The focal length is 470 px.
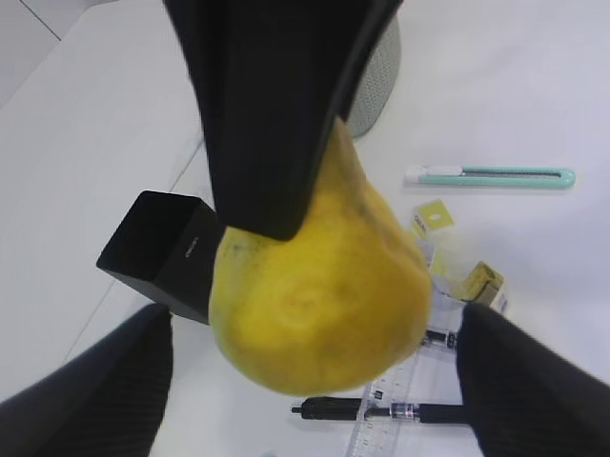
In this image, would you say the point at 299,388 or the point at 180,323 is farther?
the point at 180,323

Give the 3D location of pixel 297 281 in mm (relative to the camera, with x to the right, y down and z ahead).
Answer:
(-2, 16, 109)

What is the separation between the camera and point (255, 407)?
36.1 cm

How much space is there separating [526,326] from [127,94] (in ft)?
2.141

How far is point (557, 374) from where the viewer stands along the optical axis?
0.274ft

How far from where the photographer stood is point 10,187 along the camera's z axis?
728 mm

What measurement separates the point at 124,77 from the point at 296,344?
76.8 cm

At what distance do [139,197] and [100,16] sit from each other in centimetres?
74.1

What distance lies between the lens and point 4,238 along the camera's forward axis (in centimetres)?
65.0

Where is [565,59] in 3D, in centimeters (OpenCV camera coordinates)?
(22.8, -13.5, 41.4)

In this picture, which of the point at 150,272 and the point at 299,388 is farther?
the point at 150,272

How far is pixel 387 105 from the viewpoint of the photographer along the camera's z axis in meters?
0.478

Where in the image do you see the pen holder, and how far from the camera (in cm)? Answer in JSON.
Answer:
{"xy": [163, 253], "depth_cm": 35.1}

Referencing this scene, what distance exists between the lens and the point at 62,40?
0.980 meters

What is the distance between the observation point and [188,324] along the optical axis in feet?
1.428

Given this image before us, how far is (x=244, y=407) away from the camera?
365 mm

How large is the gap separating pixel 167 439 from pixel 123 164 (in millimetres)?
377
